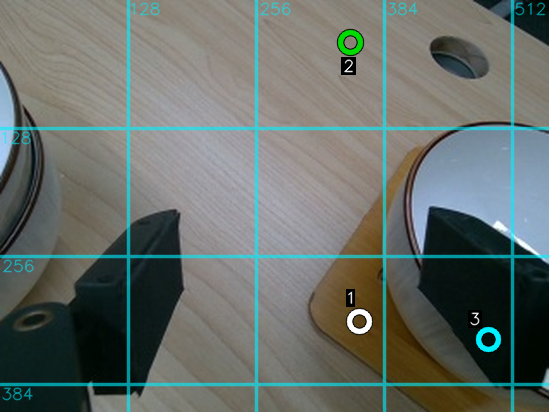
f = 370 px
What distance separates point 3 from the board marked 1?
around 4.2 in
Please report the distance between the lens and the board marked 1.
around 7.1 in
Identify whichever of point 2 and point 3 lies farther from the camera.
point 2
